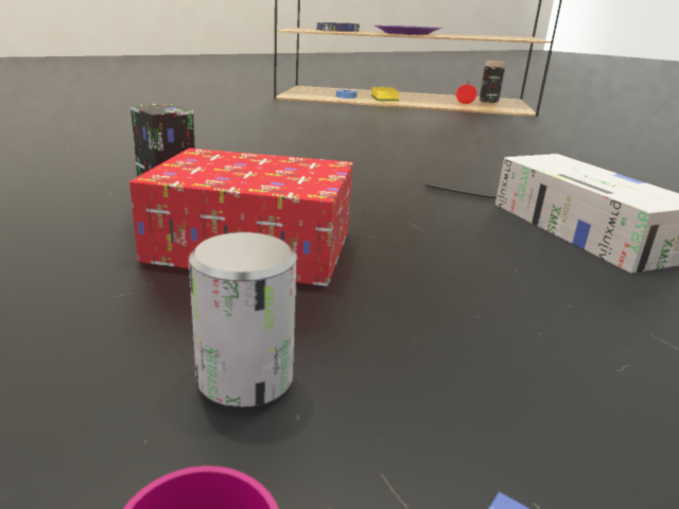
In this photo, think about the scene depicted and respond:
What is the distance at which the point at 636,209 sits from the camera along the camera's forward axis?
627 millimetres

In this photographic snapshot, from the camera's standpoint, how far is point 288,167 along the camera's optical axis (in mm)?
632

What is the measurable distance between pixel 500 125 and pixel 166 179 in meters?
1.12

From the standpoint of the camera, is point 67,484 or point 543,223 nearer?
point 67,484

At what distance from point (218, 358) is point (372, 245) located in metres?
0.34

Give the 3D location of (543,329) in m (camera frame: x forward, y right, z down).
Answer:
(0.515, 0.189, 0.070)

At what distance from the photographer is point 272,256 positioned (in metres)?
0.36

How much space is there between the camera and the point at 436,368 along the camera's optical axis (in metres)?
0.45

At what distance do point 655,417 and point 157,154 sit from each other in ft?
2.12

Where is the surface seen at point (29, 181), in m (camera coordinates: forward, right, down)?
(0.824, -0.496, -0.116)

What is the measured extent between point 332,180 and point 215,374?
286 mm

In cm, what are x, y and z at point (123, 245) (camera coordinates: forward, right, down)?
(62.6, -25.9, -1.1)

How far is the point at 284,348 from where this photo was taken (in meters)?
0.38

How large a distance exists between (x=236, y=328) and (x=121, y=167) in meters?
0.69

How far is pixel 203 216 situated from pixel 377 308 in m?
0.20

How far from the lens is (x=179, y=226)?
56.1cm

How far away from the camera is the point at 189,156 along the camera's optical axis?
65.4 centimetres

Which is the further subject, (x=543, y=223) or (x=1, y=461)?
(x=543, y=223)

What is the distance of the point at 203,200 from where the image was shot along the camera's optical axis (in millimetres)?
545

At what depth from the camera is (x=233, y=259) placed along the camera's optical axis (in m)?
0.35
